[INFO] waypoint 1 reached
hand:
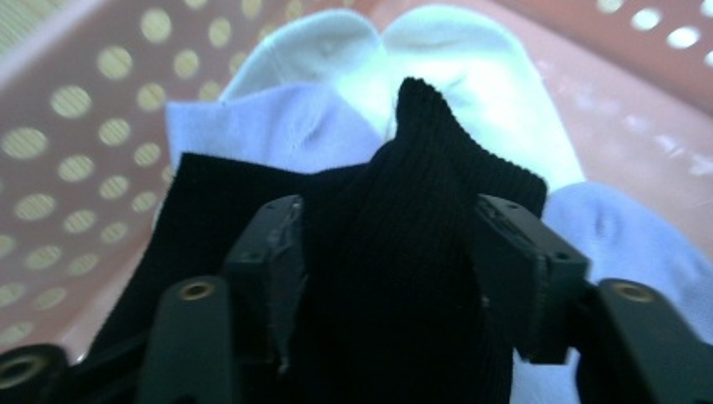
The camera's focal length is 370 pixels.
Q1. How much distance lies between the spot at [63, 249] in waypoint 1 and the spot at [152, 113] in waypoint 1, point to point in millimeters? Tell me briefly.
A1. Straight line: 54 mm.

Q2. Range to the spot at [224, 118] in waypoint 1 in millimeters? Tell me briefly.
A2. Looks like 127 mm.

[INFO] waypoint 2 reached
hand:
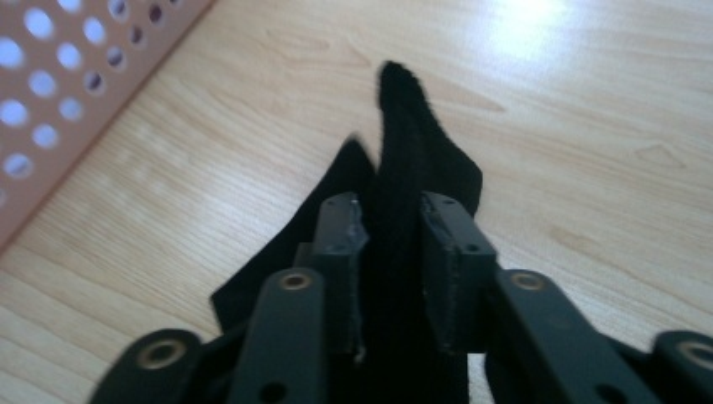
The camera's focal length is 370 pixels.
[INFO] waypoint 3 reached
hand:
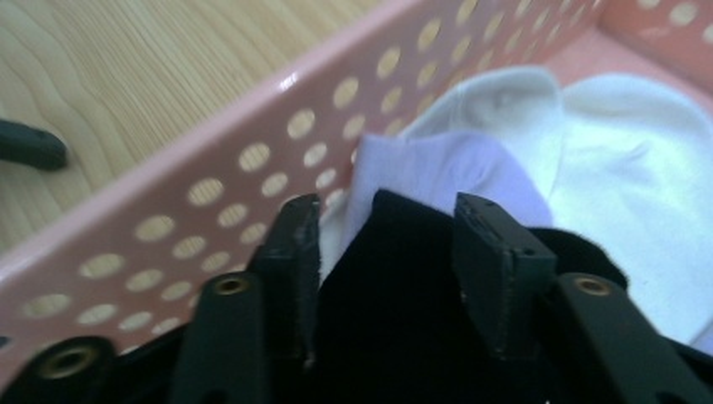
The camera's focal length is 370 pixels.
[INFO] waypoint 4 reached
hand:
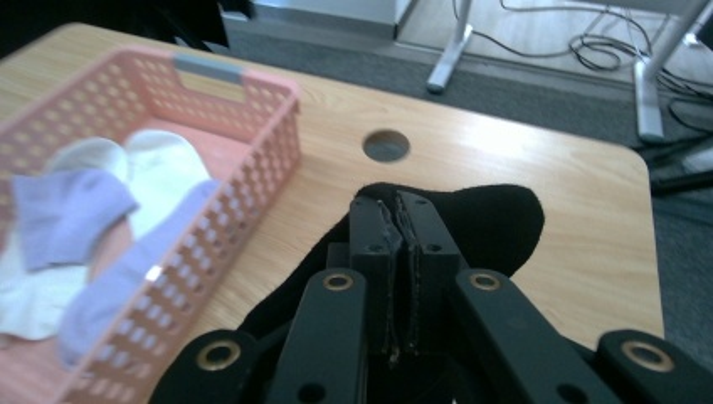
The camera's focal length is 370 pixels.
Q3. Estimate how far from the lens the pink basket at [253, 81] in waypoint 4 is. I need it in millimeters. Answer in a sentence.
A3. It's roughly 327 mm from the lens.

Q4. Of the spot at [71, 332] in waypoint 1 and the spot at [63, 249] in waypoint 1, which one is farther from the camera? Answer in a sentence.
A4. The spot at [71, 332] in waypoint 1 is further away.

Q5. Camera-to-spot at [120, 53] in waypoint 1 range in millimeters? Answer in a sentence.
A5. The spot at [120, 53] in waypoint 1 sits about 97 mm away.

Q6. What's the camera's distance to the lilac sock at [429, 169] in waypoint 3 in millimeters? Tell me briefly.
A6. Close to 133 mm.

